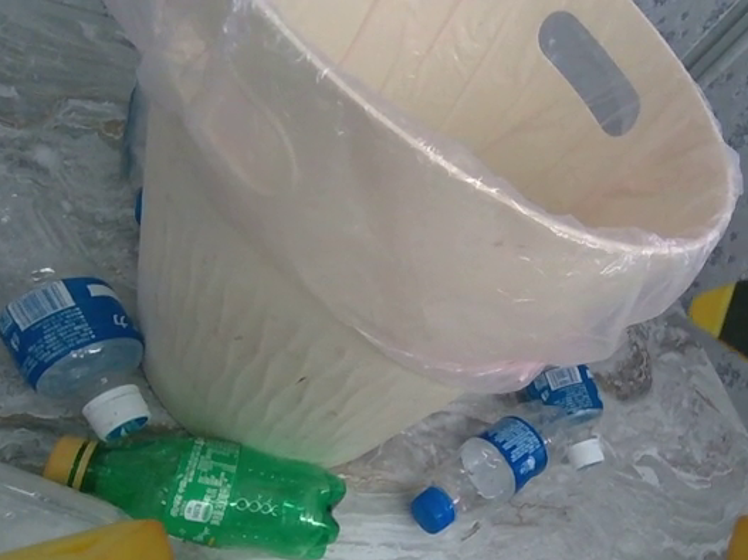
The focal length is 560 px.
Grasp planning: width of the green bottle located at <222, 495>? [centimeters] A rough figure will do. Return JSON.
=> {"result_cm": 5}
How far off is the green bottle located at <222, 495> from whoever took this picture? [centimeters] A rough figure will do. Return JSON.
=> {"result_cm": 31}
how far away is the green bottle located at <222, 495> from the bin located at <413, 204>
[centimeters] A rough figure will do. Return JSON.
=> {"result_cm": 22}
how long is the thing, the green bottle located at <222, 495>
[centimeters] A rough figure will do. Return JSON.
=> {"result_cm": 15}
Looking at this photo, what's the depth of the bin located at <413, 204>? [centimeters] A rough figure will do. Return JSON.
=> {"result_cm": 16}
